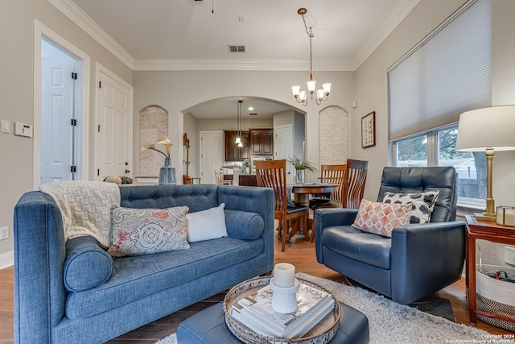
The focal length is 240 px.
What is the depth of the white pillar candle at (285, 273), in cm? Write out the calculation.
Endpoints: (284, 262), (284, 287)
True span ≈ 9.2 cm
Apparent span = 287 − 262 = 25 px
Distance = focal length × true span ÷ apparent span = 240 × 9.2 ÷ 25 = 88.3 cm
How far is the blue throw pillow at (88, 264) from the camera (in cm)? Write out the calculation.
Endpoints: (88, 236), (88, 290)
True span ≈ 24.6 cm
Apparent span = 290 − 236 = 54 px
Distance = focal length × true span ÷ apparent span = 240 × 24.6 ÷ 54 = 109.3 cm
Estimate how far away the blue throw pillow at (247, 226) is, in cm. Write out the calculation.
Endpoints: (226, 224), (264, 224)
True span ≈ 29.9 cm
Apparent span = 264 − 226 = 38 px
Distance = focal length × true span ÷ apparent span = 240 × 29.9 ÷ 38 = 188.8 cm
